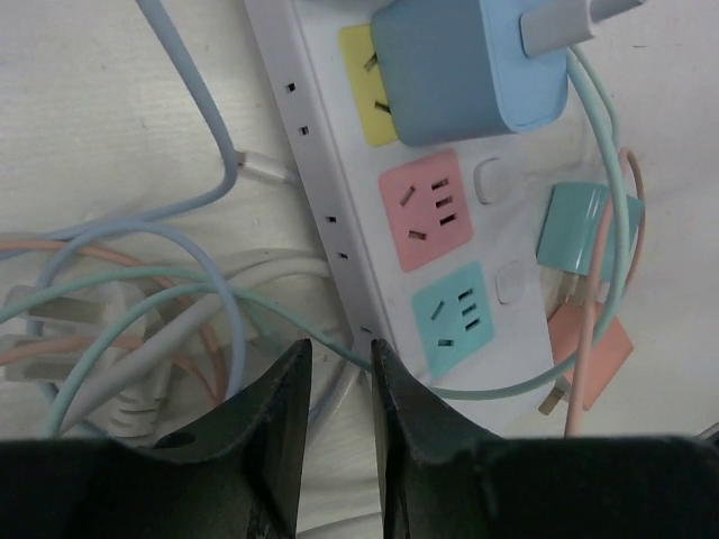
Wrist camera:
[request] Pixel [271, 521] vs pixel [318, 480]: is the first one nearer the camera?
[reply] Yes.
[request] Are the camera and pixel [85, 420] separated by more than 90 millimetres?
[reply] Yes.
[request] How far from pixel [271, 521] is pixel [318, 480]? (in millimetres) Leave out the unit.
[reply] 118
[request] Tell me if pixel [146, 309] is nearer to the camera than 80 millimetres.
[reply] No.
[request] So how far away from us is pixel [652, 181] in this picture? (in millimetres) Leave out the unit.
[reply] 251
[request] Give me the depth of pixel [99, 120]. (in millimetres) Leave out the unit.
[reply] 130
[request] Along the viewing direction, how far away is pixel [226, 421]? (in millimetres) Leave out the unit.
[reply] 81
